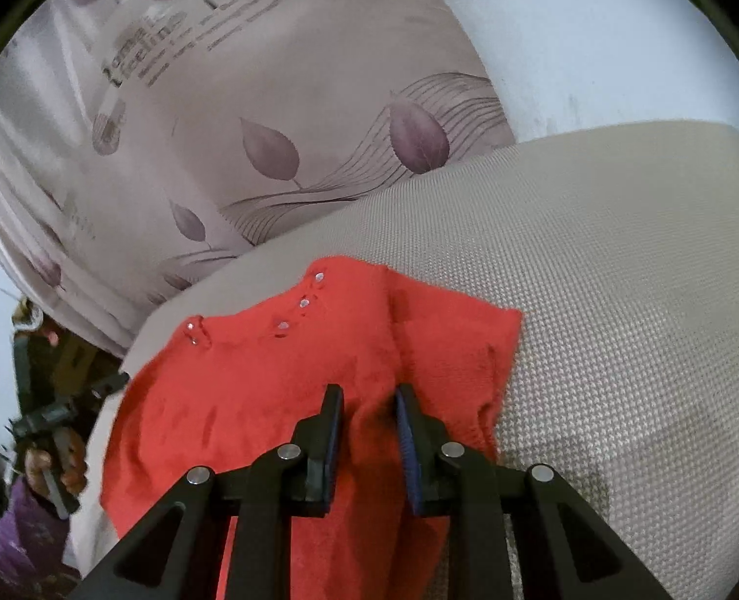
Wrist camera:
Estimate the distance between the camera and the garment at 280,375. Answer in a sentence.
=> It's 17.1 centimeters away.
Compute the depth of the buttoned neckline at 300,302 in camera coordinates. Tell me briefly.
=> About 23.2 centimeters from the camera.
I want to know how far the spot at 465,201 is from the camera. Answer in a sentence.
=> The depth is 22.2 centimeters.
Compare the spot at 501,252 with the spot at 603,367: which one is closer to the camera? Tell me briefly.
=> Looks like the spot at 603,367.
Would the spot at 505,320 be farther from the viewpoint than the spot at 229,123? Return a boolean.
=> False
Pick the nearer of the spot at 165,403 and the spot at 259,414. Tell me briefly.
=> Closer: the spot at 259,414
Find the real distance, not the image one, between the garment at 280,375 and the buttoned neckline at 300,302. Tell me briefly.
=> Best guess: 7.5 centimeters.
